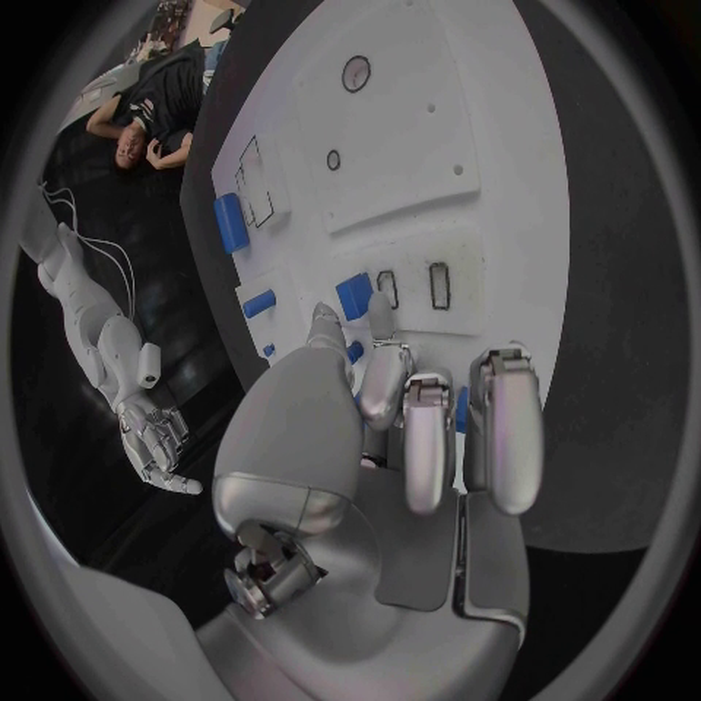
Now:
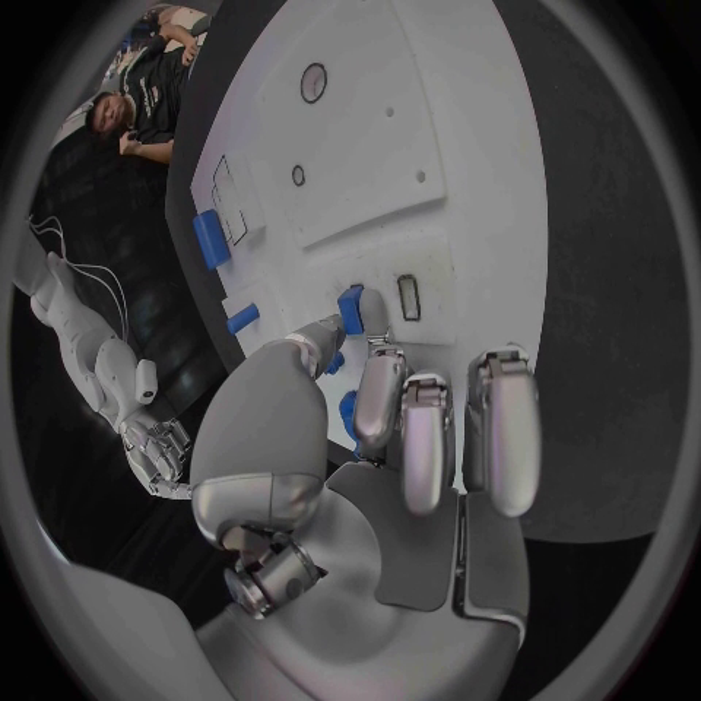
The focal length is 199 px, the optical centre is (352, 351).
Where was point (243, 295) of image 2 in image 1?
[259, 282]
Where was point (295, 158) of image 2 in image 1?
[332, 143]
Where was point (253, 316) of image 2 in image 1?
[269, 302]
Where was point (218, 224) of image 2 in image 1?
[238, 208]
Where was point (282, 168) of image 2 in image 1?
[317, 152]
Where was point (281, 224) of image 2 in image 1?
[308, 208]
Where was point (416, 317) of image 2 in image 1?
[445, 306]
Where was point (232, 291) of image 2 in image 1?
[248, 278]
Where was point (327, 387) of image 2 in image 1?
hidden
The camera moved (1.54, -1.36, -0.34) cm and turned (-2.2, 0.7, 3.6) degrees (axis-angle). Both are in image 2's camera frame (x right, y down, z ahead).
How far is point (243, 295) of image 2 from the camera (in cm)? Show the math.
Match in image 1: (259, 282)
Lens distortion: too large to triangulate
Depth ≈ 22.5 cm
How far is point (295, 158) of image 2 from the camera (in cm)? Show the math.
Match in image 1: (332, 143)
Lens distortion: too large to triangulate
Depth ≈ 10.8 cm
